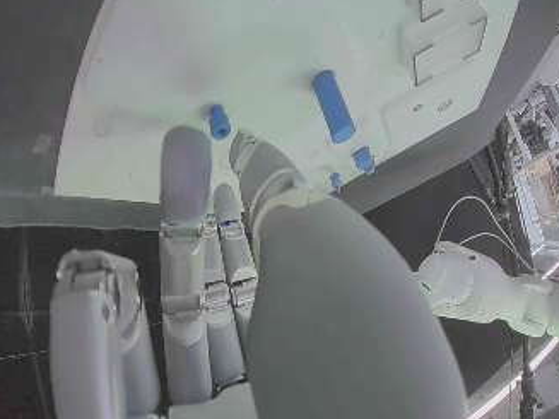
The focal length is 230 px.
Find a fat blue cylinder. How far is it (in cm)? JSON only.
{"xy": [325, 86], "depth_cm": 13.7}
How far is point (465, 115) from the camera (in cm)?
28.3
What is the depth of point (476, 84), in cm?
20.8
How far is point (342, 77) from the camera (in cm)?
16.1
